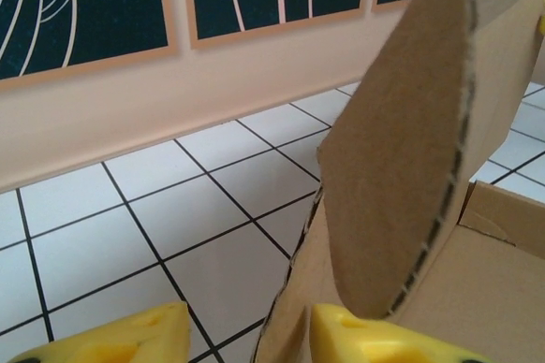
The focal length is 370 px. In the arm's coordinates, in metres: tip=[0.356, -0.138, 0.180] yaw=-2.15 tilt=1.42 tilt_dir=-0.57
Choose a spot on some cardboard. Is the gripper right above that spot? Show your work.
Cardboard: pixel (410, 247)
Where the gripper would land: below the picture
Error right in the picture ≈ 0.023 m
Error up in the picture ≈ -0.021 m (measured in the arm's xy plane; from this camera angle, the point appears above the landing spot)
Picture right, in the arm's axes = (cos(yaw), sin(yaw)) = (cos(-2.15), sin(-2.15)) = (-0.547, -0.837)
Picture up, in the arm's axes = (-sin(yaw), cos(yaw)) = (0.837, -0.547)
Move = error right × picture right + error up × picture up = 0.023 × (-0.547, -0.837) + (-0.021) × (0.837, -0.547) = (-0.030, -0.008) m
New position = tip + move = (0.356, -0.138) + (-0.030, -0.008) = (0.326, -0.146) m
Length of the move = √((-0.030)² + (-0.008)²) = 0.031 m
Lined up (within 0.02 m)? 0.031 ≥ 0.02, so no
